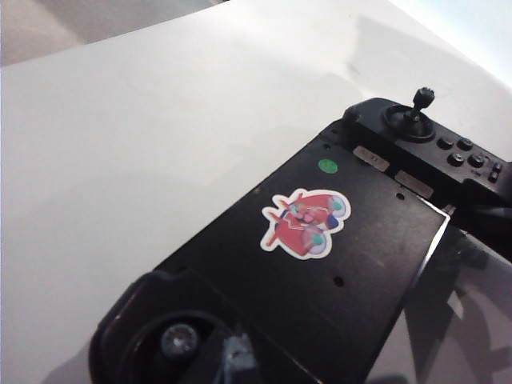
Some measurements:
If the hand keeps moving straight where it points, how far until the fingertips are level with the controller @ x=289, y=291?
about 0.038 m
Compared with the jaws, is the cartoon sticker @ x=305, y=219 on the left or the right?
right
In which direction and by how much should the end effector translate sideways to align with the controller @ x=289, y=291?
0.019 m right
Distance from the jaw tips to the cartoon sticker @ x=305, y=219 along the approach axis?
about 0.071 m
